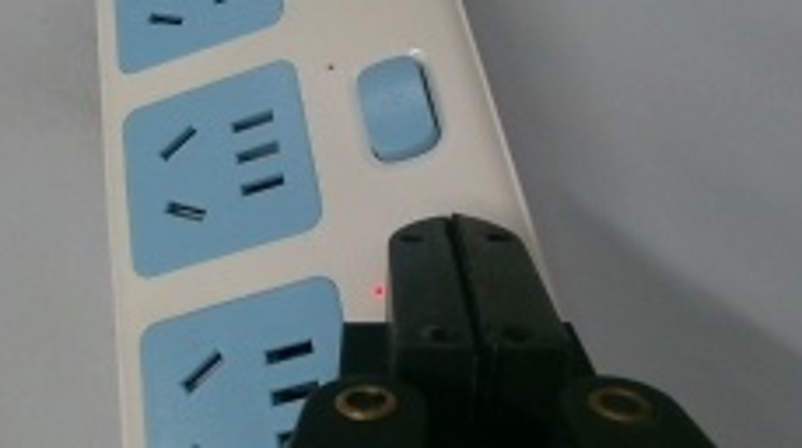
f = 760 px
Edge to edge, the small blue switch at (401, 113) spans 0.4 inches.
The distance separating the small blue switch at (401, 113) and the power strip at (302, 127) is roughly 0.7 inches.
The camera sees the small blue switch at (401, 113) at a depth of 4.9 inches.
